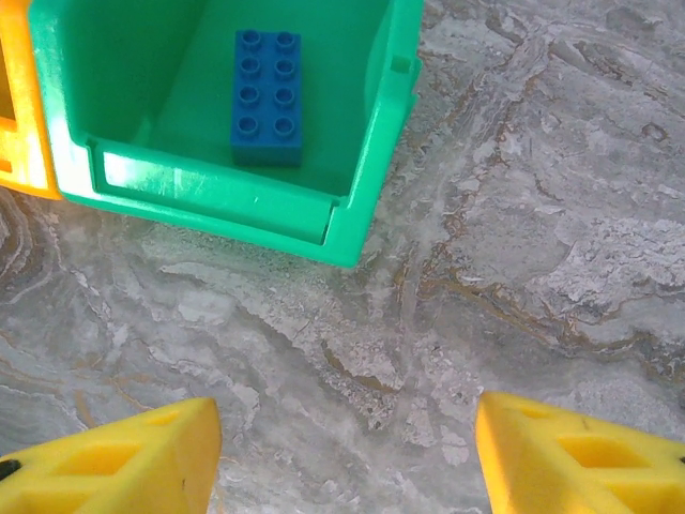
Operator: I want to know how far the green bin at (214, 182) is from the camera.
(a) 15.7 centimetres
(b) 8.0 centimetres
(c) 31.0 centimetres
(d) 61.1 centimetres
Robot: a
Operator: what is distance of point (538, 277) to the camera
(a) 20.4 centimetres
(b) 70.4 centimetres
(c) 37.9 centimetres
(d) 11.0 centimetres
Robot: a
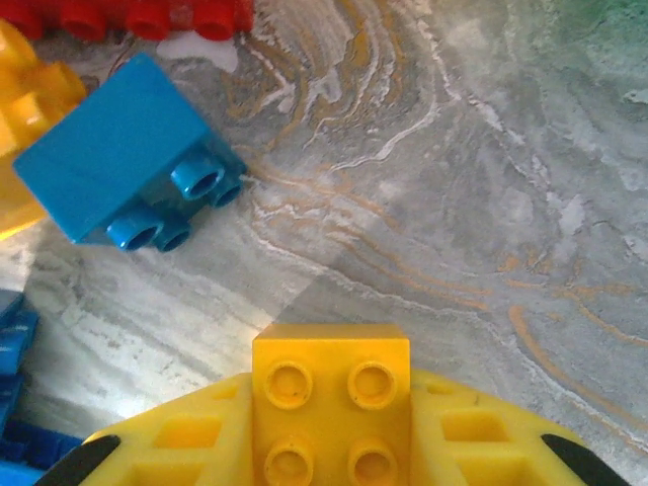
Operator: I want to know how far the blue lego at (128, 168) is from the camera.
(a) 6.9 centimetres
(b) 13.1 centimetres
(c) 47.0 centimetres
(d) 24.9 centimetres
Robot: a
Operator: what is distance of the yellow lego at (329, 349) to the camera
(a) 10.7 centimetres
(b) 7.5 centimetres
(c) 21.7 centimetres
(d) 15.2 centimetres
Robot: b
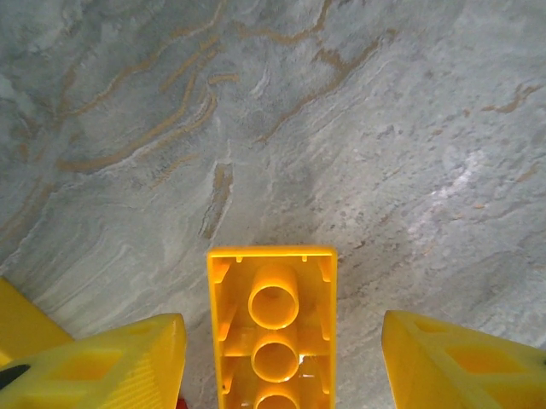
Operator: I want to know how far point (444, 29) is from the camera.
(a) 22.8 centimetres
(b) 5.7 centimetres
(c) 9.0 centimetres
(d) 14.3 centimetres
Robot: c
Operator: what is distance of point (526, 37) to the camera
(a) 19.1 centimetres
(b) 4.2 centimetres
(c) 9.0 centimetres
(d) 40.6 centimetres
Robot: c
